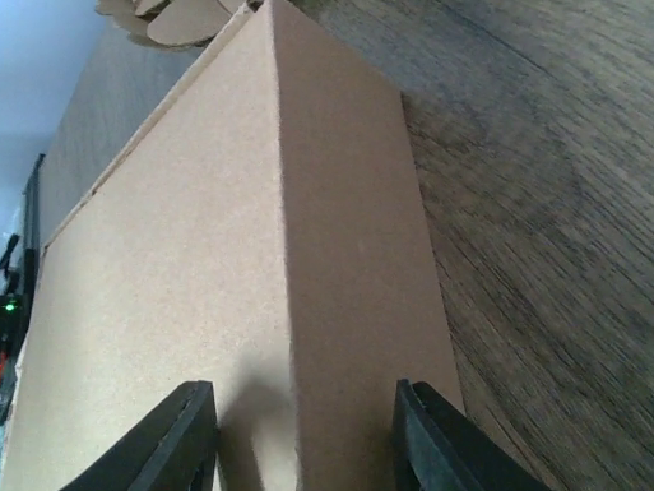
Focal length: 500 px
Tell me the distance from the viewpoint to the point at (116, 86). 46.0 cm
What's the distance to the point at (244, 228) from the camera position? 11.1 cm
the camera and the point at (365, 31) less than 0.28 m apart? yes
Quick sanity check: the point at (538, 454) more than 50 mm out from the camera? yes
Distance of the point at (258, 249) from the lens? 10.5 cm
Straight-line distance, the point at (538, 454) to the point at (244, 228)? 8.2 cm
